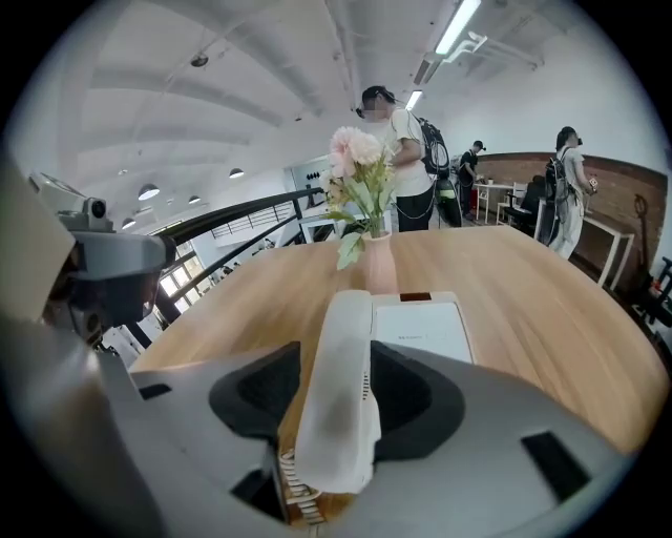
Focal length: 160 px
**Question:** Can you measure the point at (389, 214) to the point at (244, 229) (feet)?
**Answer:** 23.4 ft

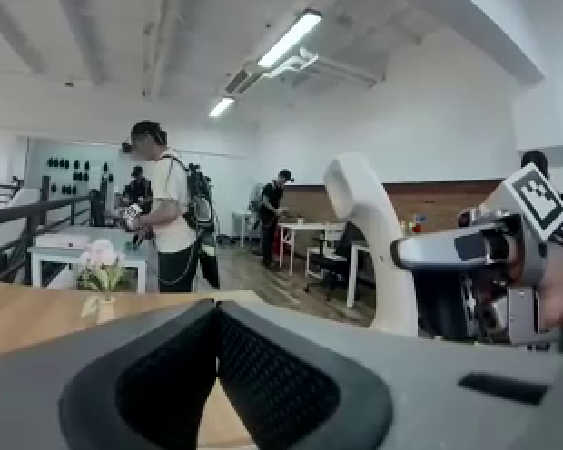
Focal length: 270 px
**Question:** Can you measure the point at (209, 218) to the point at (242, 229) (feet)?
**Answer:** 14.3 ft

